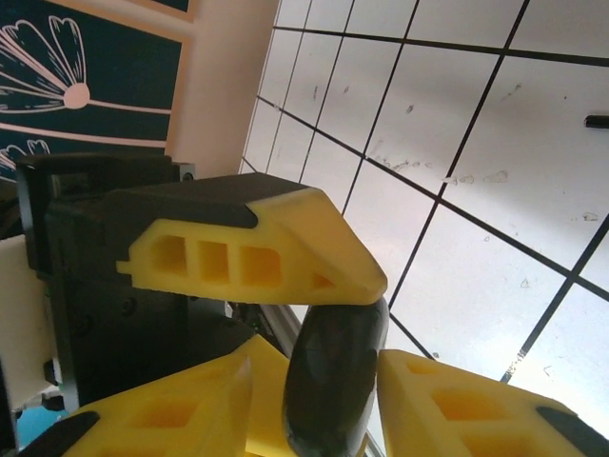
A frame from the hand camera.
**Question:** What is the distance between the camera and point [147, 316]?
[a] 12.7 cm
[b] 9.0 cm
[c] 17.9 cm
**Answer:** a

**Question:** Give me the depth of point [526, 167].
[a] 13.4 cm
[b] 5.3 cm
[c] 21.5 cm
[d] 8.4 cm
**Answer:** c

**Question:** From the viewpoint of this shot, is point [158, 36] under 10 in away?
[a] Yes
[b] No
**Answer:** b

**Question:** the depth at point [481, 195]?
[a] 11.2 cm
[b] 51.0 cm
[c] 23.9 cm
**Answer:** c

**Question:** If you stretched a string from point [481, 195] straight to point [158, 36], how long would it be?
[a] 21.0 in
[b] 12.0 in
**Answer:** a

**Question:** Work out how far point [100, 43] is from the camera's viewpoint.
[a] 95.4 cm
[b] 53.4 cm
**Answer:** b

